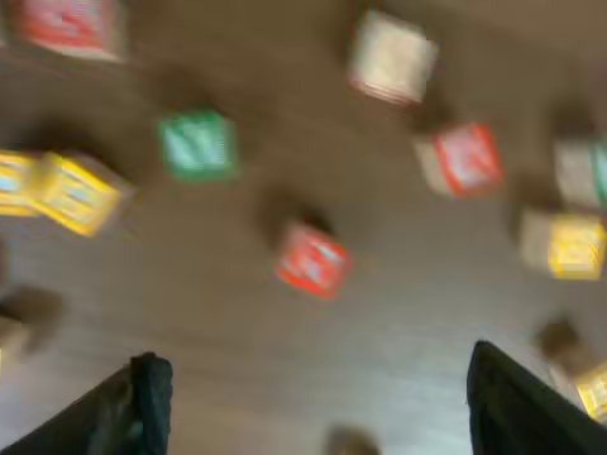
hand-frame displacement to the block @ (x=396, y=54):
4.8 centimetres right, 6.0 centimetres up, 16.0 centimetres forward
